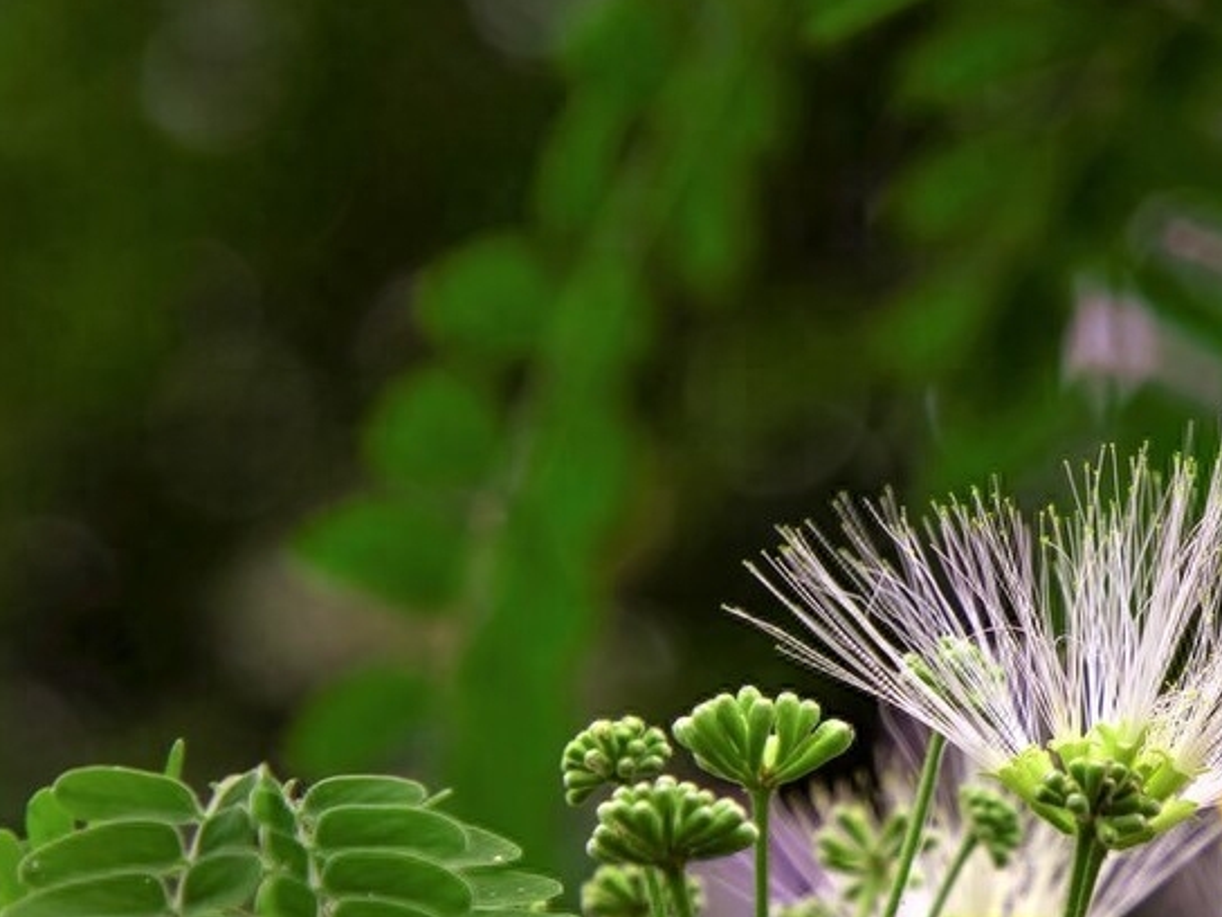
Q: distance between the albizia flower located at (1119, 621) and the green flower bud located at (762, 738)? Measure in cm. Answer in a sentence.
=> As the crow flies, the albizia flower located at (1119, 621) to the green flower bud located at (762, 738) is 4.4 centimetres.
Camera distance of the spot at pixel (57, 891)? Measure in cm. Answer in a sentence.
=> From where the picture was taken, the spot at pixel (57, 891) is about 29.7 centimetres away.
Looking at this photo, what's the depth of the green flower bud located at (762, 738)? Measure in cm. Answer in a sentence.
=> Seen from the camera, the green flower bud located at (762, 738) lies at a depth of 31.5 centimetres.
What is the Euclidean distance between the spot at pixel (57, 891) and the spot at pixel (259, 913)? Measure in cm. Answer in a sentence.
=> The direct distance between the spot at pixel (57, 891) and the spot at pixel (259, 913) works out to 1.5 centimetres.
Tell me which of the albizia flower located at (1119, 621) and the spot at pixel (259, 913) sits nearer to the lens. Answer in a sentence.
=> Between the albizia flower located at (1119, 621) and the spot at pixel (259, 913), the lens is nearest to the spot at pixel (259, 913).
